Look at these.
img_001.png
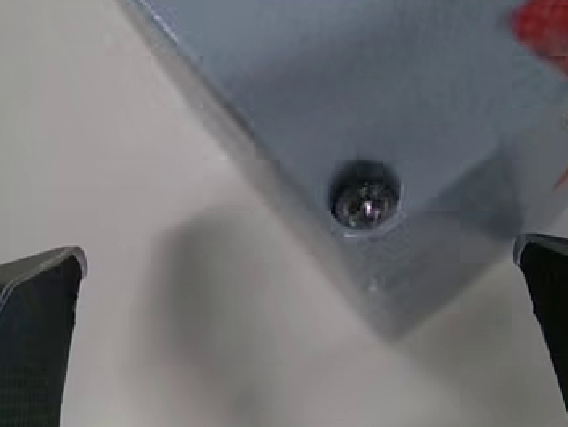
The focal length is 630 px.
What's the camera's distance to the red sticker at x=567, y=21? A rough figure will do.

7cm

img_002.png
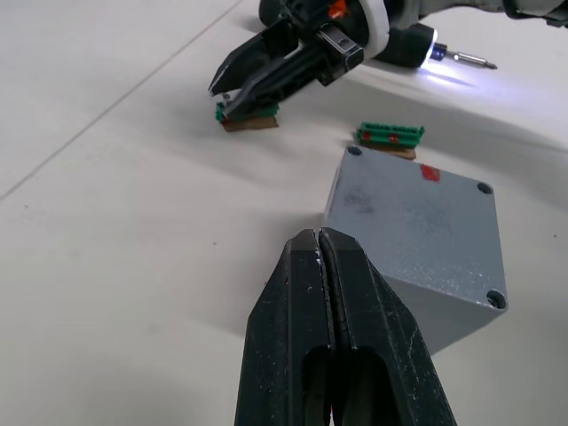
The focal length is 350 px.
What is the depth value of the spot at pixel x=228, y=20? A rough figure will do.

33cm

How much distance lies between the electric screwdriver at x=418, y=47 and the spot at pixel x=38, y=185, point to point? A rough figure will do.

31cm

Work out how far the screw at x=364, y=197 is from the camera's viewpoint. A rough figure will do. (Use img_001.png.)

7cm

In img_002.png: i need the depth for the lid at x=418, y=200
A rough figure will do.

15cm

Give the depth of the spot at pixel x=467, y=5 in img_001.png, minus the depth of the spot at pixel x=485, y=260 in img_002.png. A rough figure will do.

-6cm

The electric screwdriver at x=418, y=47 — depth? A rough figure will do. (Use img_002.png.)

30cm

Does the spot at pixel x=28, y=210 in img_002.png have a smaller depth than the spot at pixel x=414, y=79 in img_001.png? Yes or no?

No

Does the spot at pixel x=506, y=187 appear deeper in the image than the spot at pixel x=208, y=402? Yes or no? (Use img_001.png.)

No

